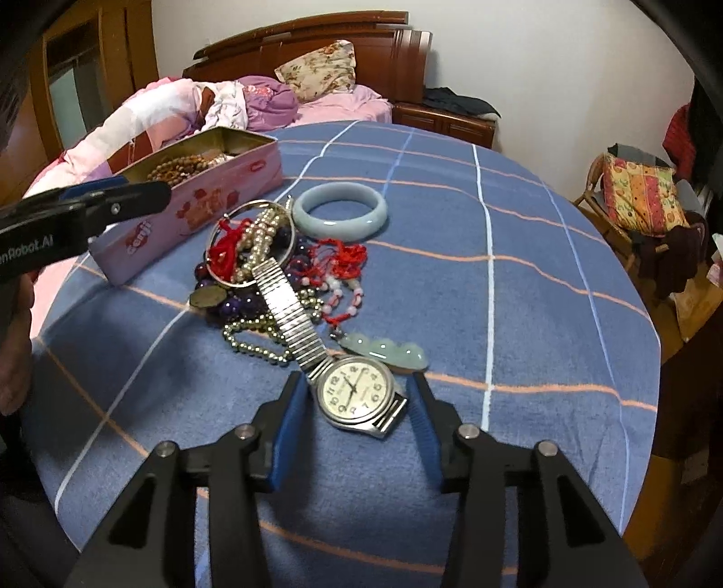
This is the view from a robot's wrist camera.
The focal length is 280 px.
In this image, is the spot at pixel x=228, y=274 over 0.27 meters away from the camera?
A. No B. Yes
A. No
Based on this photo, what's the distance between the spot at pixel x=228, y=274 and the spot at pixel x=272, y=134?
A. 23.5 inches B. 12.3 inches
B. 12.3 inches
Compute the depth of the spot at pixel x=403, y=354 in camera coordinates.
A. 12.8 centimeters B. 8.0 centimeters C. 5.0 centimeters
A. 12.8 centimeters
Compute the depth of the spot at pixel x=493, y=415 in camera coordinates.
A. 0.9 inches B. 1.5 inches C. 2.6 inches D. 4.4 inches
D. 4.4 inches
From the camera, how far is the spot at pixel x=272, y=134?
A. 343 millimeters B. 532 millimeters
A. 343 millimeters
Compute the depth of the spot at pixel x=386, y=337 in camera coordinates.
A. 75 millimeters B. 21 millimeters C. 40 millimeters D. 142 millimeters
D. 142 millimeters
